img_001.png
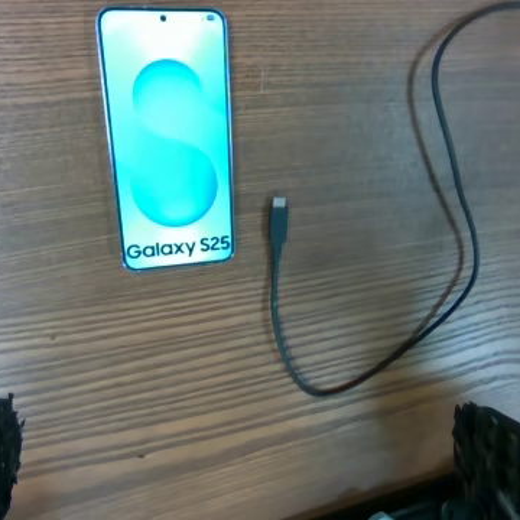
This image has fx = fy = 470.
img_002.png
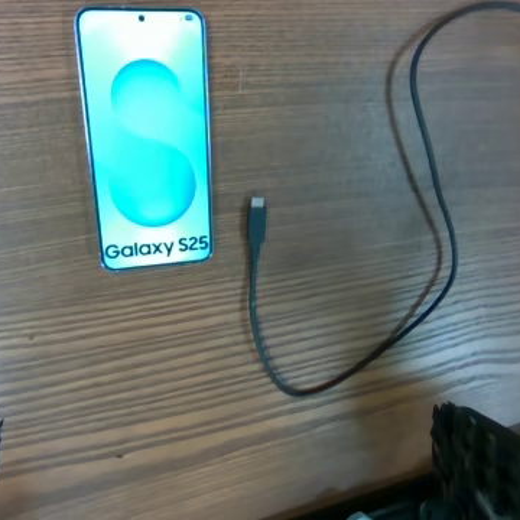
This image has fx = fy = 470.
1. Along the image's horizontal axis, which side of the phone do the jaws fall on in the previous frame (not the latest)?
right
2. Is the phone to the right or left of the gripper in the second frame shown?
left
